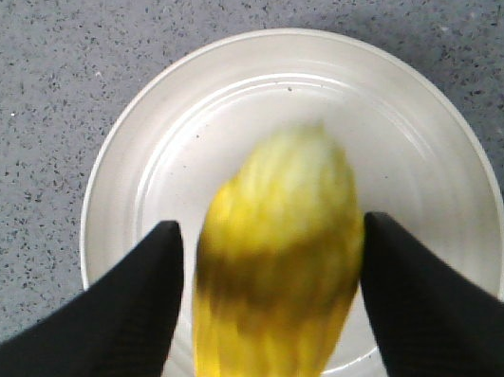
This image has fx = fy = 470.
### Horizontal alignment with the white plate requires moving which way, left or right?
Relative to the end effector, the white plate falls on the left.

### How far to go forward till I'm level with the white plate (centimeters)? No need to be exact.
For the fingertips to be even with the white plate, the arm must advance 12 centimeters.

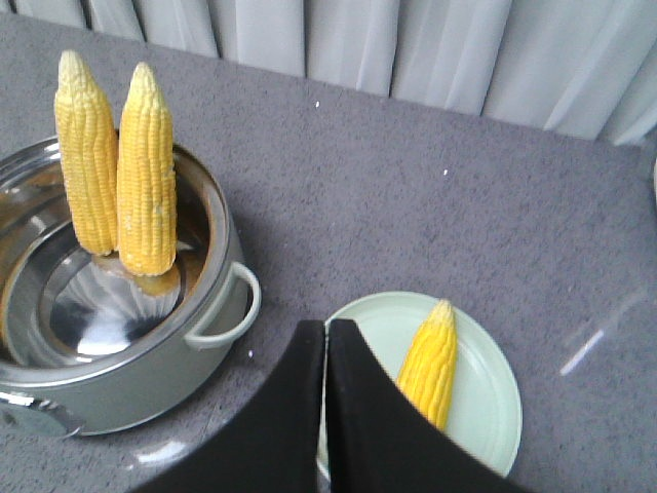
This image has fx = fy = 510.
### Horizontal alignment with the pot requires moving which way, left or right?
Relative to the end effector, the pot falls on the left.

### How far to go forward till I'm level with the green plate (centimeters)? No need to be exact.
For the fingertips to be even with the green plate, the arm must advance 24 centimeters.

